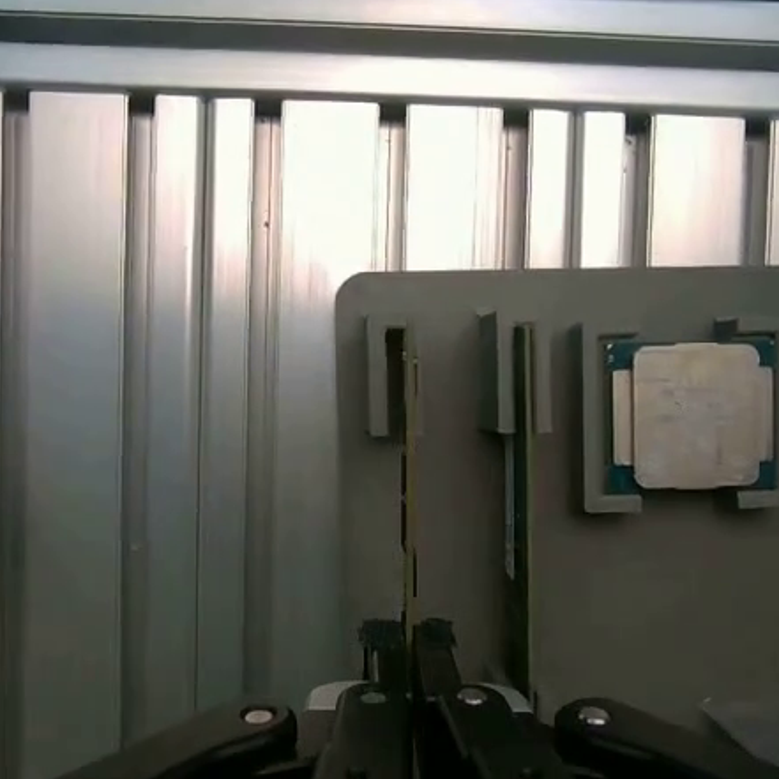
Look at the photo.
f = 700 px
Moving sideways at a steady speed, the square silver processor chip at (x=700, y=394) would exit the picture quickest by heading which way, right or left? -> right
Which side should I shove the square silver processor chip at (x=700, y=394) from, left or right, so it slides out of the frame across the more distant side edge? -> right
